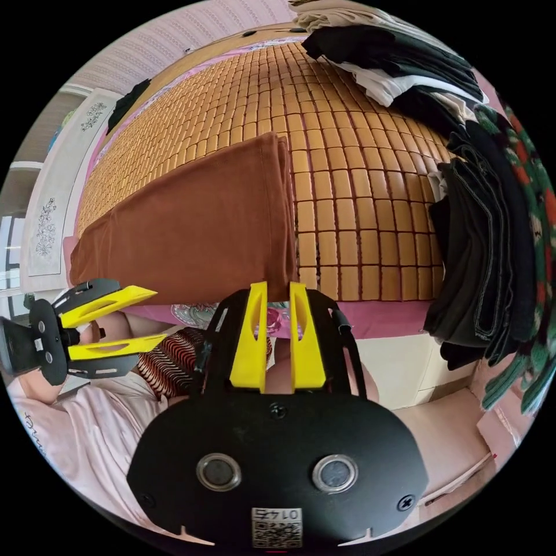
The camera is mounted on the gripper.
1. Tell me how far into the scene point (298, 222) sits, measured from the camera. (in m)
0.174 metres
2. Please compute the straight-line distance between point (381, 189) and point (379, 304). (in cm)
13.1 centimetres
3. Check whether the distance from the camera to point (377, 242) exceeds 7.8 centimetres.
yep
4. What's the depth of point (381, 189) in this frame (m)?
0.146 metres
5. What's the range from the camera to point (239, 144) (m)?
0.152 metres
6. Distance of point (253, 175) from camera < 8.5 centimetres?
nope
